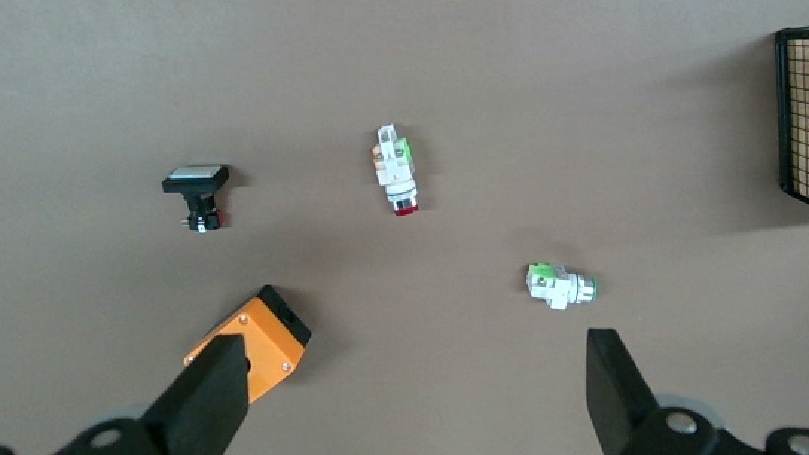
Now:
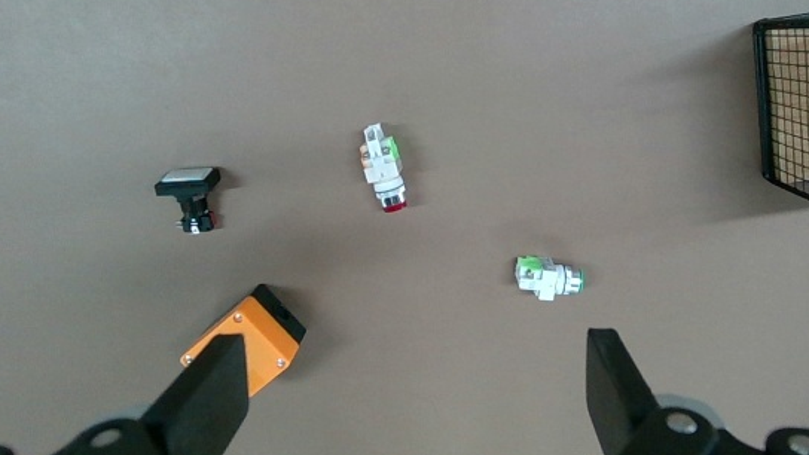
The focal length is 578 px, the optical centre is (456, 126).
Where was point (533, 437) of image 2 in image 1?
[539, 448]
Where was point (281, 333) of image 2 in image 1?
[287, 336]
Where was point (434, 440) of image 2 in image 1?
[439, 449]
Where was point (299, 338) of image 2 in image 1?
[305, 341]
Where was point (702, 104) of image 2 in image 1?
[721, 113]
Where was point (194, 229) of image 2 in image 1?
[200, 228]
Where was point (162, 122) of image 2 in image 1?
[171, 118]
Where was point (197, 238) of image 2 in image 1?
[203, 237]
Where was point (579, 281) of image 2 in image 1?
[592, 290]
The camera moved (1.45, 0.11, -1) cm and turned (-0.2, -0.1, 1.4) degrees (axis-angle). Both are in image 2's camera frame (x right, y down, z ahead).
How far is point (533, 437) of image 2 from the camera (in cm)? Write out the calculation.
Match in image 1: (539, 448)
Lens distortion: small
Corrected for the turn = (539, 448) rotated by (0.2, 0.1, -1.4) degrees = (548, 443)
Disparity in x = 548 - 533 = 15 px
Pixels from centre = 548 - 456 = 92 px
Depth = (focal length * move right - pixels from centre * move ahead) / disparity = (578 * 1.45 - 92 * (-1)) / 15 = (838.1 - (-92)) / 15 = 930.1 / 15 = 62.0 cm
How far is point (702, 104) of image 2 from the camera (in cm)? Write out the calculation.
Match in image 1: (721, 113)
Lens distortion: small
Corrected for the turn = (721, 113) rotated by (0.2, 0.1, -1.4) degrees = (722, 104)
Disparity in x = 722 - 702 = 20 px
Pixels from centre = 722 - 456 = 266 px
Depth = (focal length * move right - pixels from centre * move ahead) / disparity = (578 * 1.45 - 266 * (-1)) / 20 = (838.1 - (-266)) / 20 = 1104.1 / 20 = 55.2 cm
